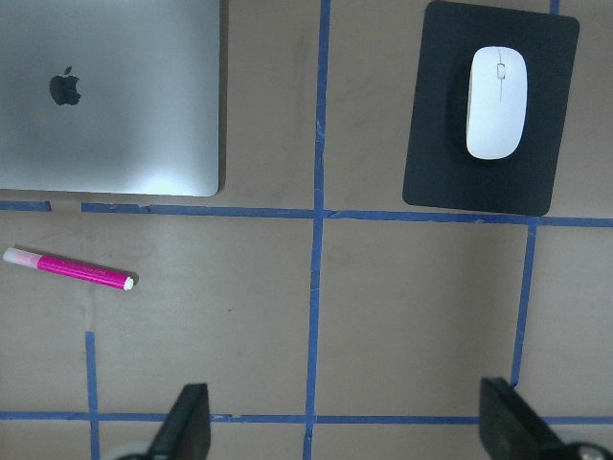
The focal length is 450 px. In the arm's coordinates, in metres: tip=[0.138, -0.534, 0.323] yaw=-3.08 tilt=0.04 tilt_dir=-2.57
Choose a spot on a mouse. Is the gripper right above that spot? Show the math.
Mouse: at (499, 76)
Spot straight below the gripper: (309, 256)
Offset right in the picture ≈ 0.193 m
Offset up in the picture ≈ 0.180 m
Picture right, in the arm's axes = (cos(yaw), sin(yaw)) = (cos(-3.08), sin(-3.08)) = (-0.998, -0.062)
Picture up, in the arm's axes = (-sin(yaw), cos(yaw)) = (0.062, -0.998)
Move = offset right * picture right + offset up * picture up = 0.193 * (-0.998, -0.062) + 0.180 * (0.062, -0.998) = (-0.181, -0.192) m
New position = tip + move = (0.138, -0.534) + (-0.181, -0.192) = (-0.043, -0.726) m
Distance to move = sqrt((-0.181)^2 + (-0.192)^2) = 0.264 m
Lined up (within 0.02 m)? 0.264 >= 0.02, so no
